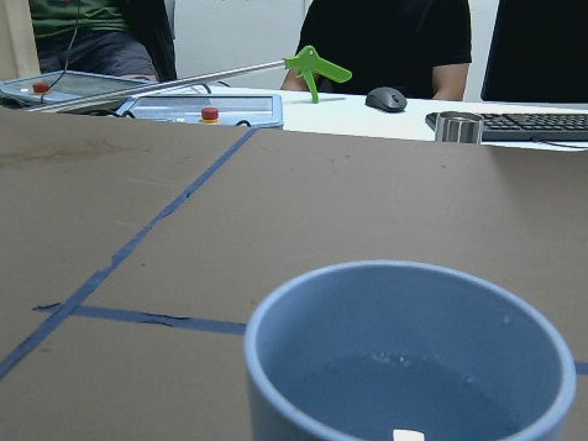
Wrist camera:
| the spot at pixel [487, 219] depth estimate | 46 centimeters. |
| camera depth of the spot at pixel [556, 125] | 106 centimeters. |
| d(the spot at pixel [163, 161], the spot at pixel [360, 163]) | 20 centimeters. |
| range to the spot at pixel [163, 161] | 59 centimeters. |
| distance camera to the spot at pixel [285, 374] | 17 centimeters. |
